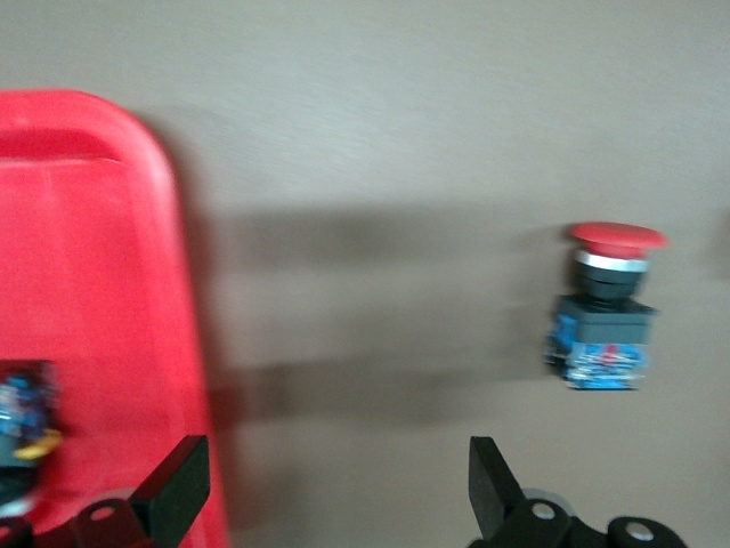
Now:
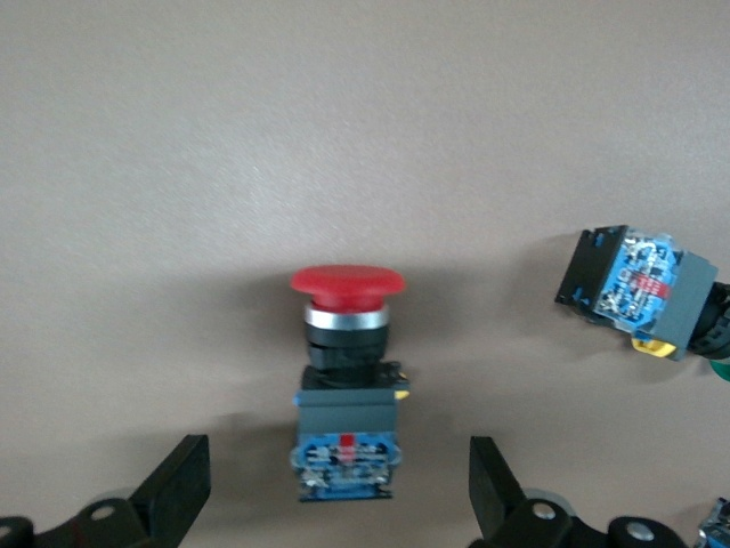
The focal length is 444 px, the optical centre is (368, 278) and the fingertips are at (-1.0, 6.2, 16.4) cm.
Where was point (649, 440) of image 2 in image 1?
out of view
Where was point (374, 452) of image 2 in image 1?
[629, 358]
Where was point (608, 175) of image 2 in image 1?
out of view
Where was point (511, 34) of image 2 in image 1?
out of view
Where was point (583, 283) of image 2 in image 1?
out of view
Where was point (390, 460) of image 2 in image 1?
[640, 364]
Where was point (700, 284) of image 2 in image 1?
out of view
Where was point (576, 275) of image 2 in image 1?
out of view
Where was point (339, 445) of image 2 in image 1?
[604, 352]
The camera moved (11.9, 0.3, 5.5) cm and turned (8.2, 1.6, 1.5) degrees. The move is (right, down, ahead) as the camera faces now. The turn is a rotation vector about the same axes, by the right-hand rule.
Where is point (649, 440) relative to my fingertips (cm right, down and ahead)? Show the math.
Same point in image 1: out of view, so can't triangulate
Estimated depth ≈ 18.9 cm
Right of the camera ≈ 12.1 cm
Down from the camera ≈ 7.0 cm
From the fingertips = (right, down, depth) − fingertips = (12.1, 7.0, 18.9) − (-1.0, 6.2, 16.4) = (13.1, 0.8, 2.5) cm
Between the fingers? no
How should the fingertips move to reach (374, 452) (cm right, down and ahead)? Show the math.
Same point in image 1: (629, 358)
Lens distortion: small
With the camera's turn undone = (629, 358) rotated by (-8.2, -1.6, -1.5) degrees = (624, 417)
Parallax in x = 624 − 374 = 250 px
Pixels from centre = 624 − 368 = 256 px
Depth = (focal length × move right − pixels from centre × move ahead) ÷ parallax = (444 × 11.9 − 256 × 5.5) ÷ 250 = (5283.6 − 1408) ÷ 250 = 3875.6 ÷ 250 = 15.5 cm
Right of the camera = (x − centre x) × depth ÷ focal length = (374 − 368) × 15.5 ÷ 444 = 0.2 cm
Down from the camera = (y − centre y) × depth ÷ focal length = (452 − 278) × 15.5 ÷ 444 = 6.1 cm
From the fingertips = (right, down, depth) − fingertips = (0.2, 6.1, 15.5) − (-1.0, 6.2, 16.4) = (1.2, -0.1, -0.9) cm
Between the fingers? yes
